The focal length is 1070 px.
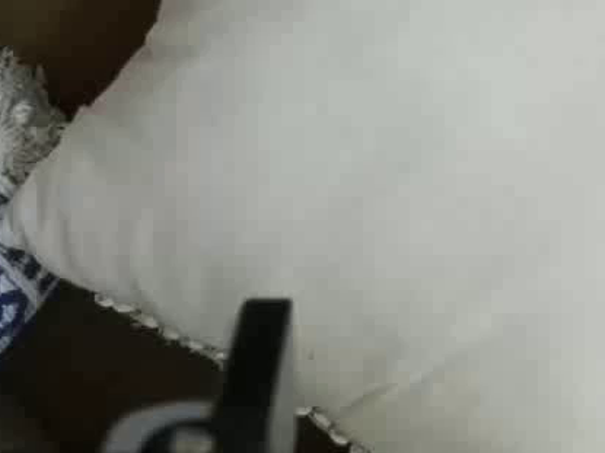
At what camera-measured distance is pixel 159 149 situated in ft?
2.19

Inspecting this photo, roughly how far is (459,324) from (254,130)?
0.555 feet

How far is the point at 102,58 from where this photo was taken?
0.81 metres

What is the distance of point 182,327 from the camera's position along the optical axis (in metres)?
0.71

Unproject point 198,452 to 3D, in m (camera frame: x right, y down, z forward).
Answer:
(-0.011, 0.024, 0.115)

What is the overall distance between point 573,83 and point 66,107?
0.39 meters

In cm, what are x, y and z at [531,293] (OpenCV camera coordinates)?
(13.8, 4.0, 63.5)

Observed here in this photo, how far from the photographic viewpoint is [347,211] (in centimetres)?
63.4

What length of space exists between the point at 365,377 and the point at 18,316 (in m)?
0.28

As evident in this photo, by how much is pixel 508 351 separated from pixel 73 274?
295 millimetres

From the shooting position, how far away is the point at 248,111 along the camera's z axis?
2.102 feet

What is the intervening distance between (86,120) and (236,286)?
16.2 cm

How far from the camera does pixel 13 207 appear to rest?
0.75 metres

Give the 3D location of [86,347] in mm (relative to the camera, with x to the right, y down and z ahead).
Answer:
(-171, 97, 868)

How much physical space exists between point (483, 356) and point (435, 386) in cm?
3.5

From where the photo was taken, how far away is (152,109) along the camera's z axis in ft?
2.21

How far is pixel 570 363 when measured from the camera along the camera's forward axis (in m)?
0.64

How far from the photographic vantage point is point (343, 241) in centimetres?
63.7
